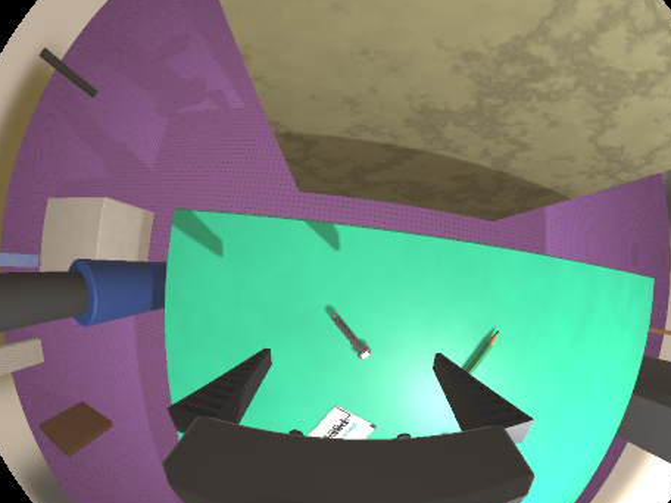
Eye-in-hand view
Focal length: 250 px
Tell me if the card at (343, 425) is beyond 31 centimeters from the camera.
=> No
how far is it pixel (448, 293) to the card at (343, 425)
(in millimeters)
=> Roughly 177 millimeters
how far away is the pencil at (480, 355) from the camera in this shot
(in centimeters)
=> Roughly 21.9 centimeters
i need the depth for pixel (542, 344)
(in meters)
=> Roughly 0.227 meters
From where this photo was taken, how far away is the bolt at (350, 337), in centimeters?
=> Roughly 21.7 centimeters
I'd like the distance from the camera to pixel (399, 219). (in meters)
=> Roughly 1.090 meters
